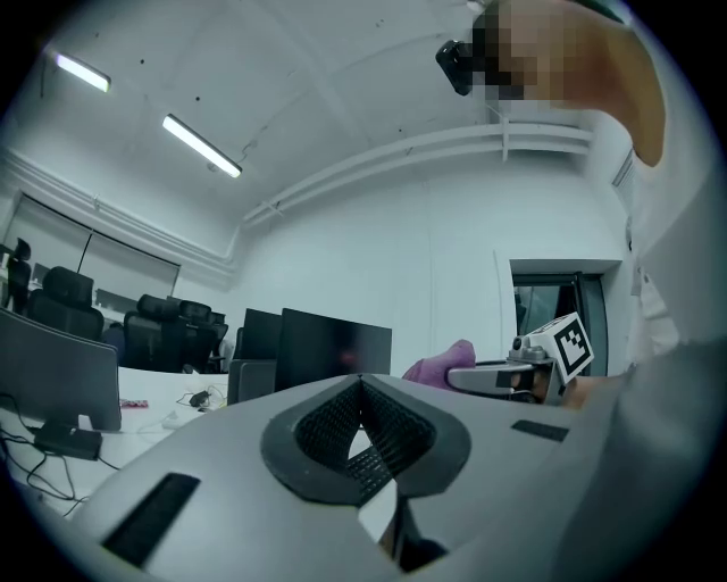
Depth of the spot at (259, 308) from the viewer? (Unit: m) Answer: approx. 2.388 meters
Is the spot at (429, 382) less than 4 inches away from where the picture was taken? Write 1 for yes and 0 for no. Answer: 0
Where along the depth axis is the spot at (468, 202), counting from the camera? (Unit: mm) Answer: approx. 1328 millimeters
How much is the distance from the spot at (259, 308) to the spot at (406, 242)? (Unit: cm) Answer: approx. 225.8 centimeters
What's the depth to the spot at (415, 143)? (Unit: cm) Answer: approx. 124.2 centimeters
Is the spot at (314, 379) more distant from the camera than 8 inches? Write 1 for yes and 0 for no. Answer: 1
